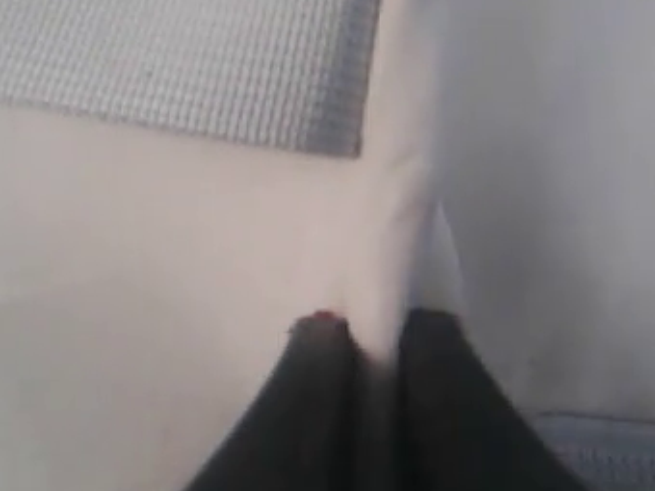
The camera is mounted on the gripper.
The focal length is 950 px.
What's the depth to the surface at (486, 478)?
Depth: 0.085 m.
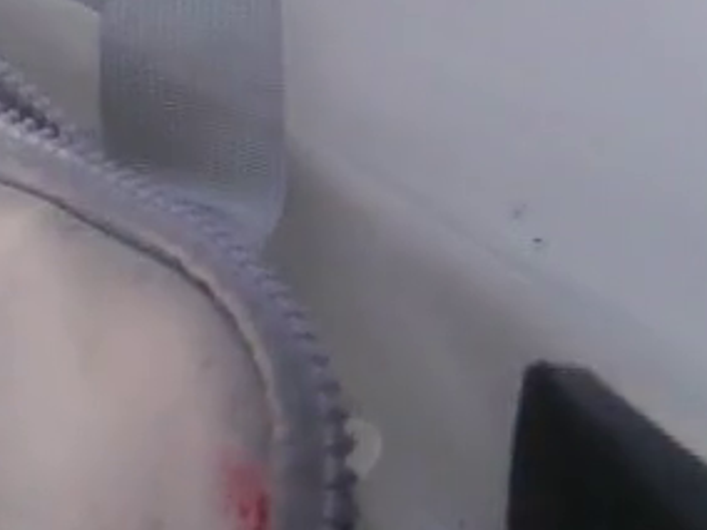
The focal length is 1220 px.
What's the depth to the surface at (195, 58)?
Depth: 0.264 m.
